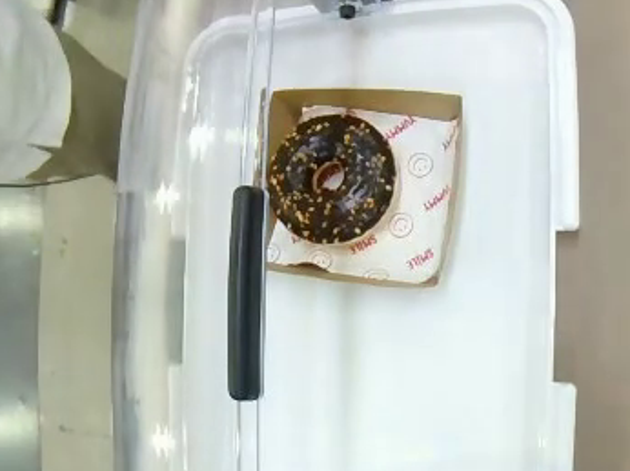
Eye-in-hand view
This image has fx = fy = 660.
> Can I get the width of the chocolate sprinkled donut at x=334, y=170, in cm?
9.0 centimetres
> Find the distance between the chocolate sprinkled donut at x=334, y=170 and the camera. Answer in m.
0.444 metres
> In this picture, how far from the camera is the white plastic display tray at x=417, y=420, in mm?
454 millimetres
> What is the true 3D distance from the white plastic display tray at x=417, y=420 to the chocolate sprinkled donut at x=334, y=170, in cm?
18.3 centimetres
